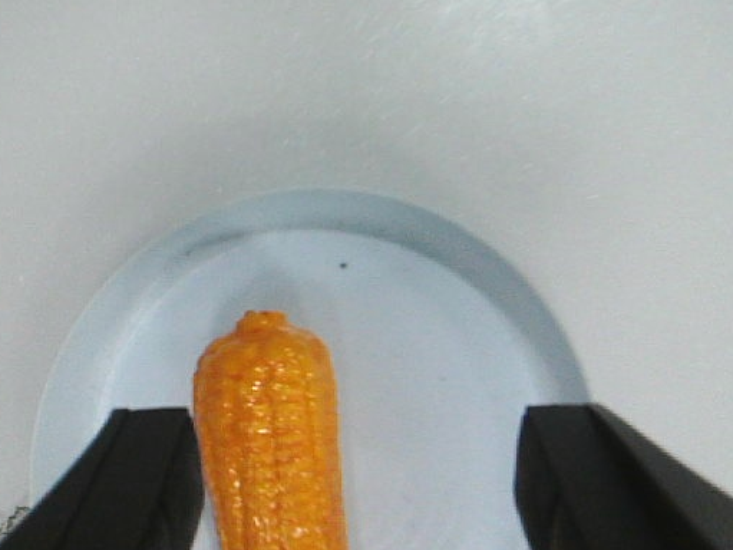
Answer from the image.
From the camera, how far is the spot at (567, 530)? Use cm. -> I'd estimate 9.0 cm.
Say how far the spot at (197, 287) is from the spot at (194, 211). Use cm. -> Around 2.6 cm.
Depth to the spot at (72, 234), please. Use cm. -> The depth is 24.2 cm.
